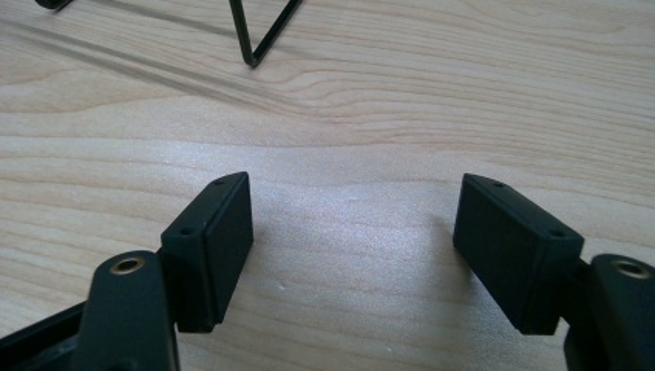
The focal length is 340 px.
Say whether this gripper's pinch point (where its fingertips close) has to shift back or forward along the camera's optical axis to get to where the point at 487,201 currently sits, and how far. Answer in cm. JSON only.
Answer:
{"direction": "back", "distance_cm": 3.3}

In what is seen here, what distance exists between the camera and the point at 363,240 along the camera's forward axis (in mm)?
107

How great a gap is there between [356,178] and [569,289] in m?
0.068

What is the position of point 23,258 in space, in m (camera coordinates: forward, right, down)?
(0.103, -0.093, 0.023)

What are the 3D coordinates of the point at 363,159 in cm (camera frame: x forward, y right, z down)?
(12.1, 1.3, -0.9)

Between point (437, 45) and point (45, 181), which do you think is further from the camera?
point (437, 45)

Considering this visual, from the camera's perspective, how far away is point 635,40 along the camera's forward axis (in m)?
0.153

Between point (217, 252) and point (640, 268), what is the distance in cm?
7.9

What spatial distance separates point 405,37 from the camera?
152 mm

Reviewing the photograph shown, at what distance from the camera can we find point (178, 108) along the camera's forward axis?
0.431 ft

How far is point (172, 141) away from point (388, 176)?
80mm

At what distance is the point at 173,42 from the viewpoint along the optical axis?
15.0 centimetres

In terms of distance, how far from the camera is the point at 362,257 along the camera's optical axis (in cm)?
10.4

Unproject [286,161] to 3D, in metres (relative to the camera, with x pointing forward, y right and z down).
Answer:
(0.120, -0.014, -0.008)

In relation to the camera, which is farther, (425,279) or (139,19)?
(139,19)

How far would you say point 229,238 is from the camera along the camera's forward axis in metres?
0.076

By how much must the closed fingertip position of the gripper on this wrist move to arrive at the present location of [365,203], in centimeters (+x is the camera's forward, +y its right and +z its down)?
(0.0, 0.4, 0.0)

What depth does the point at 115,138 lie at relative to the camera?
0.125m

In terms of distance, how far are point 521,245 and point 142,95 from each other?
141 millimetres

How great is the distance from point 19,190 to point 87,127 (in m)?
0.031

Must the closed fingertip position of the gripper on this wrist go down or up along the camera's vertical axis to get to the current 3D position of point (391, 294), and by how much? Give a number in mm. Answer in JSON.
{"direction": "down", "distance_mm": 26}

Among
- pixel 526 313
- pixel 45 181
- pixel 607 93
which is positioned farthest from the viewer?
pixel 607 93

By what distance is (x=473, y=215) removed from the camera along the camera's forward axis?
0.085 metres

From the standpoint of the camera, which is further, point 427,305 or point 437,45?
point 437,45

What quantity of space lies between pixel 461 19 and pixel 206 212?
15.1 centimetres

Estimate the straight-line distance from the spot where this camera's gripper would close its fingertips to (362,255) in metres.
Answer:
0.017

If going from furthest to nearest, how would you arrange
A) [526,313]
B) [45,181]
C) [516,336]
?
[45,181]
[516,336]
[526,313]
